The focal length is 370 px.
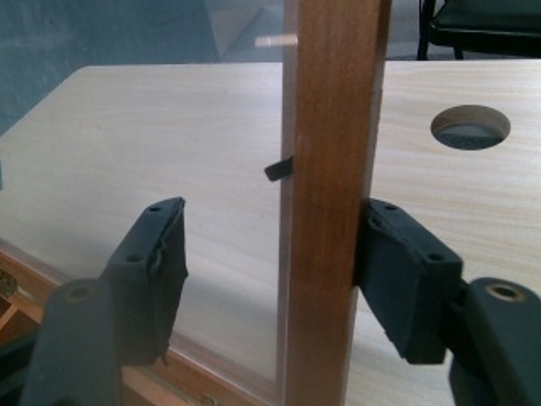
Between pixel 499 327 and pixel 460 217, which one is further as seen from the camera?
pixel 460 217

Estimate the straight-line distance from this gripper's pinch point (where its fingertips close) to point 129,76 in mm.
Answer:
66

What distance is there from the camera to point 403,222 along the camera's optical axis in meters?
0.088

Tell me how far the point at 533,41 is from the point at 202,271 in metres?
0.836

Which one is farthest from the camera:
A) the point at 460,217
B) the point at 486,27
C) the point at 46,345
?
the point at 486,27

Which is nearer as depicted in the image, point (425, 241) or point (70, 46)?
point (425, 241)

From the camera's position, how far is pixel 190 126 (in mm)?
103

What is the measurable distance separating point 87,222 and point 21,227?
7.0 centimetres

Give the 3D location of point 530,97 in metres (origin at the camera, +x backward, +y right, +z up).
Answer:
(-0.285, 0.188, 0.077)

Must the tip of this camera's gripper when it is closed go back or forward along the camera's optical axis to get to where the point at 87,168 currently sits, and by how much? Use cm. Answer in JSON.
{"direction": "forward", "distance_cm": 4.6}

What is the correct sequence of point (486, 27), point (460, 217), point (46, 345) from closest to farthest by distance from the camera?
point (46, 345) → point (460, 217) → point (486, 27)

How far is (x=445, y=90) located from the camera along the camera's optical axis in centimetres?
31.2

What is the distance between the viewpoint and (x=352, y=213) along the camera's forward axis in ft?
0.267

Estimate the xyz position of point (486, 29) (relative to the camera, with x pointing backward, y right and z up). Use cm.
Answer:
(-74.9, 41.5, 33.6)

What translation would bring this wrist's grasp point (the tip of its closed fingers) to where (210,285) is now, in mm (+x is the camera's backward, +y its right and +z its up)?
(-10, -19, -19)

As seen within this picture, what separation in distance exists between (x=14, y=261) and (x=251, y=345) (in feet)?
0.605

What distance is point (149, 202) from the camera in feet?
0.441

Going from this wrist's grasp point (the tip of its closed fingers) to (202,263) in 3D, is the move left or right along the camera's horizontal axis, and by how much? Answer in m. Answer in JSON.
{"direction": "left", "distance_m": 0.022}

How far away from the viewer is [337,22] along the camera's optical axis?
0.231 feet

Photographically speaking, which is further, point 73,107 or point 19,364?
point 73,107

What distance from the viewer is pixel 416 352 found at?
0.078 m

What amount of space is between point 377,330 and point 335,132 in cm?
15.7

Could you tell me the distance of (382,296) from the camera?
0.086m

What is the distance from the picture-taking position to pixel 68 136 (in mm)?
158

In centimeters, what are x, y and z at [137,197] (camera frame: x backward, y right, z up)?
(-13.9, -5.2, 0.2)

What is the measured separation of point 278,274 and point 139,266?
0.041 metres

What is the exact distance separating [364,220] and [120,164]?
98 mm
